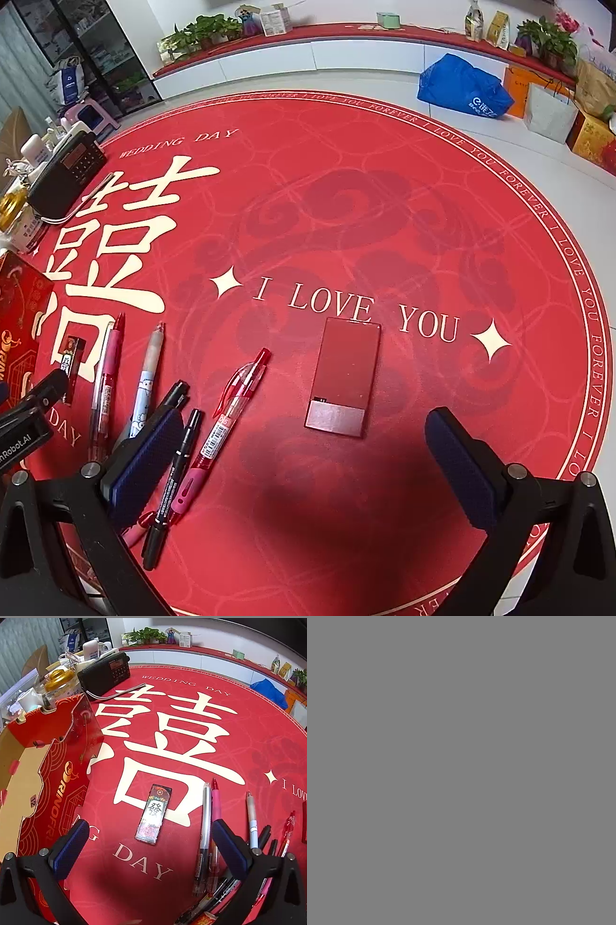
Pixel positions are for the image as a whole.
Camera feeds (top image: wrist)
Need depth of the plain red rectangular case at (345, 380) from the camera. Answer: roughly 164 millimeters
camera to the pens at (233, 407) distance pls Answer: roughly 170 millimeters
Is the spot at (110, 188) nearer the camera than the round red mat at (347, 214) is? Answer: no
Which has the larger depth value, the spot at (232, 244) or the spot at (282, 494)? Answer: the spot at (232, 244)
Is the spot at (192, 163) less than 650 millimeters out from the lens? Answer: yes
